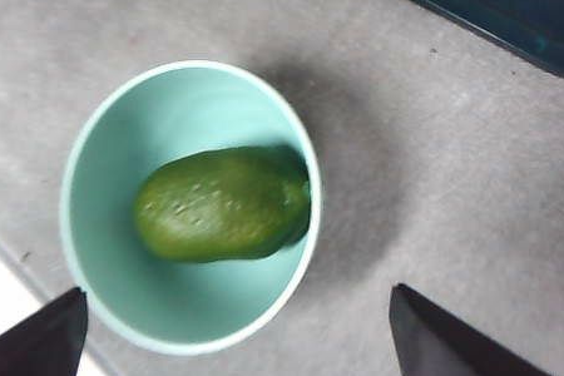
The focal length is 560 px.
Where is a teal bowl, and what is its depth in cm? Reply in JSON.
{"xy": [182, 108], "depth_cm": 27.2}
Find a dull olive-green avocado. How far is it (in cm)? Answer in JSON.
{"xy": [235, 202], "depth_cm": 23.0}
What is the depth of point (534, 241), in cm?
23.4
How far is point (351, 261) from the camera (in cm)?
26.3
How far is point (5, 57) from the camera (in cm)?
35.7
